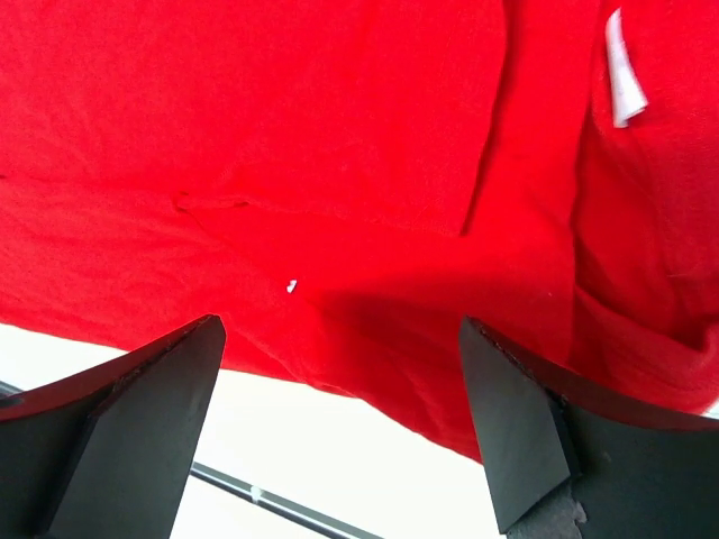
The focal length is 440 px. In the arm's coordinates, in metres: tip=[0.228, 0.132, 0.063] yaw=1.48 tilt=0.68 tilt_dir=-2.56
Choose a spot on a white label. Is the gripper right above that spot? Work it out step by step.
White label: at (621, 70)
Where the gripper would land: (399, 276)
Gap right in the image ≈ 0.070 m
Gap up in the image ≈ 0.080 m
Image right, in the arm's axes = (cos(yaw), sin(yaw)) = (cos(1.48), sin(1.48)) = (0.091, 0.996)
Image up, in the arm's axes = (-sin(yaw), cos(yaw)) = (-0.996, 0.091)
Move = gap right × image right + gap up × image up = 0.070 × (0.091, 0.996) + 0.080 × (-0.996, 0.091) = (-0.073, 0.077) m
Goal = tip + move = (0.228, 0.132) + (-0.073, 0.077) = (0.155, 0.209) m
Length of the move = √((-0.073)² + 0.077²) = 0.106 m
Lined up (within 0.02 m)? 0.106 ≥ 0.02, so no
